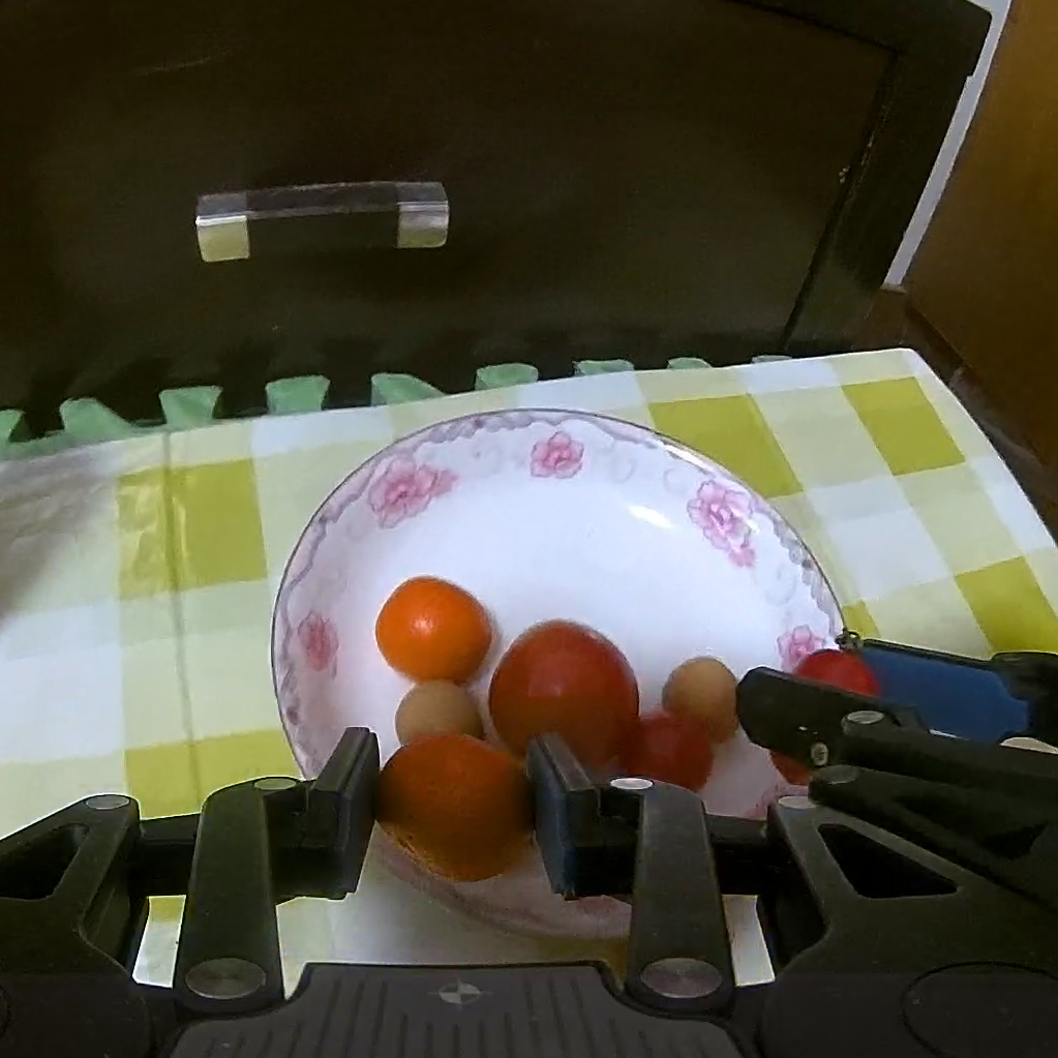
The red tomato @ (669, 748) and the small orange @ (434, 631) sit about 8 cm from each other.
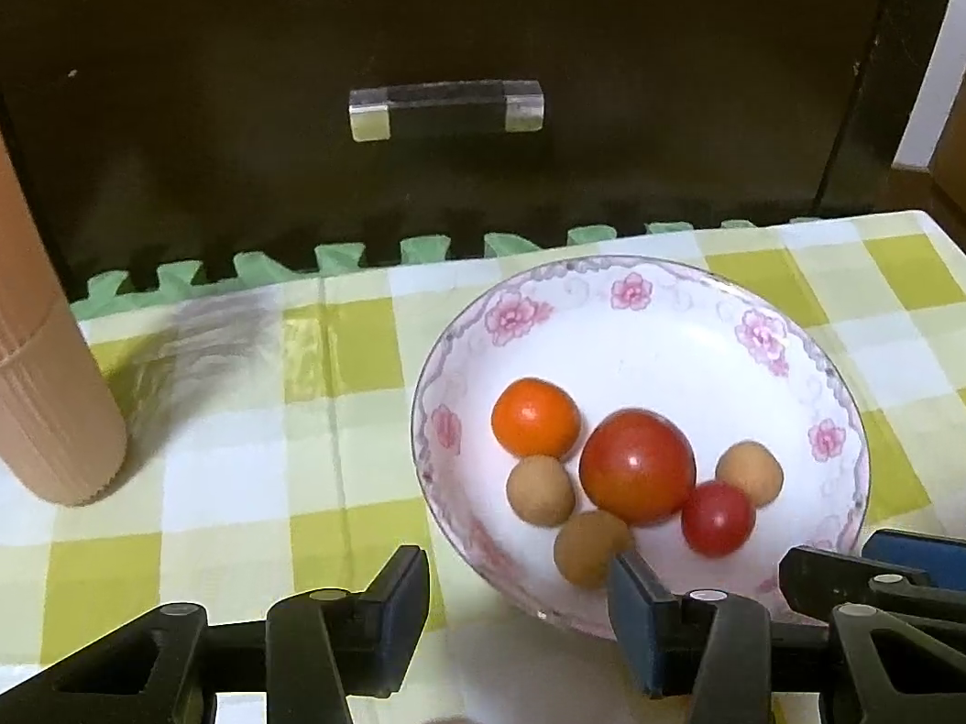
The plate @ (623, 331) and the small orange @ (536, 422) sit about 8 cm from each other.
